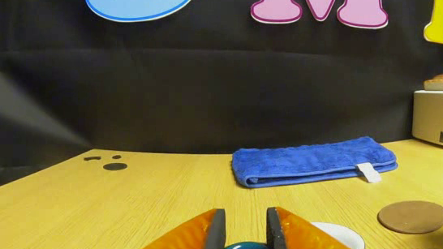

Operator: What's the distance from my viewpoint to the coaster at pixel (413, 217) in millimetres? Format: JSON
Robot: {"value_mm": 242}
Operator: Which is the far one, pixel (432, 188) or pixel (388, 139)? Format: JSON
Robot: {"value": "pixel (388, 139)"}
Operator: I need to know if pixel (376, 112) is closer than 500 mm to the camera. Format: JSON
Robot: {"value": false}
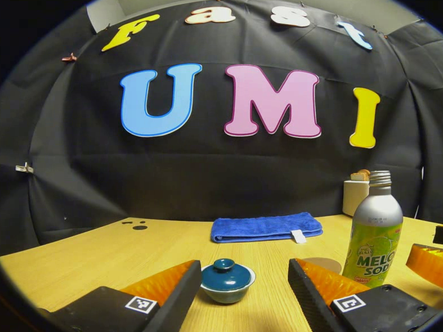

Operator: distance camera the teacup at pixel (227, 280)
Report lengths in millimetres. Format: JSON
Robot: {"value_mm": 174}
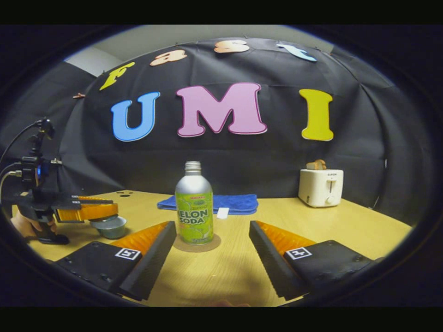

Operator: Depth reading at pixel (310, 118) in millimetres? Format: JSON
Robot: {"value_mm": 514}
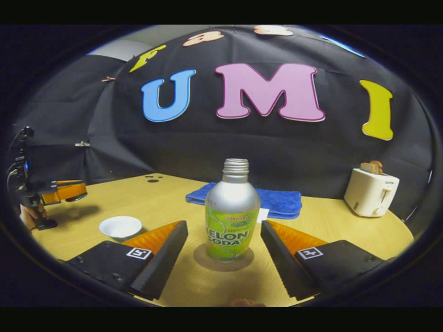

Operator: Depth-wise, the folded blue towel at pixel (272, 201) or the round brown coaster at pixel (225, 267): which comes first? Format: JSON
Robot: {"value": "round brown coaster"}
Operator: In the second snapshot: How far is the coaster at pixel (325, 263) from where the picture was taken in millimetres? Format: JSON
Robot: {"value_mm": 245}
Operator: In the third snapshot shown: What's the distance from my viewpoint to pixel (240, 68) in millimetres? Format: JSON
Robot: {"value_mm": 536}
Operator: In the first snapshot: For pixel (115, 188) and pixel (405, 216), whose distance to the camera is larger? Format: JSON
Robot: {"value": "pixel (115, 188)"}
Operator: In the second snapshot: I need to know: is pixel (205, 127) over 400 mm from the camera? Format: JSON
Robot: {"value": true}
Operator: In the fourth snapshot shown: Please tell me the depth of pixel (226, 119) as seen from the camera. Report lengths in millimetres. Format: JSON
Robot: {"value_mm": 511}
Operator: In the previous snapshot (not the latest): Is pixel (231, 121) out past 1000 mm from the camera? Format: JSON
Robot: {"value": false}
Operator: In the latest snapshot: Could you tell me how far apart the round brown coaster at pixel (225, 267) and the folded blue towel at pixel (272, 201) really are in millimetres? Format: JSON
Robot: {"value_mm": 270}
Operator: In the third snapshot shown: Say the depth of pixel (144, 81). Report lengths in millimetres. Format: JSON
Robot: {"value_mm": 553}
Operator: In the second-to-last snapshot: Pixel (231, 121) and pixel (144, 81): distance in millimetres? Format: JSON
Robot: {"value_mm": 510}
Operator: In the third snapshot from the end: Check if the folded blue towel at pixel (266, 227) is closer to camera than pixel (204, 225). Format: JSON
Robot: {"value": true}
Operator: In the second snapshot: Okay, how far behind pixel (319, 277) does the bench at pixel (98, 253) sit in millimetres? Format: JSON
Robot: {"value_mm": 223}
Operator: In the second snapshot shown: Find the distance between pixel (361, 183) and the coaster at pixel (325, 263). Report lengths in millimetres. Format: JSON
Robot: {"value_mm": 457}
